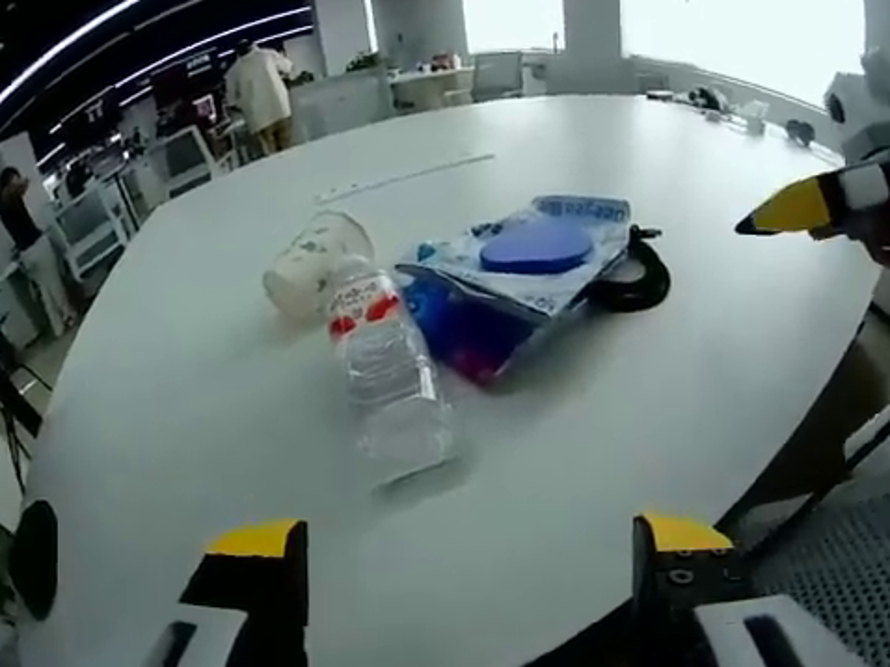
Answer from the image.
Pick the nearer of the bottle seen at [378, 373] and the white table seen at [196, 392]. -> the bottle
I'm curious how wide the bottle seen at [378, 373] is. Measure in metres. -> about 0.043 m
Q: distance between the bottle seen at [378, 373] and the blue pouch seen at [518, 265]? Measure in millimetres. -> about 121 mm
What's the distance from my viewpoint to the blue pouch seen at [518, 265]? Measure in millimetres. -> about 259 mm
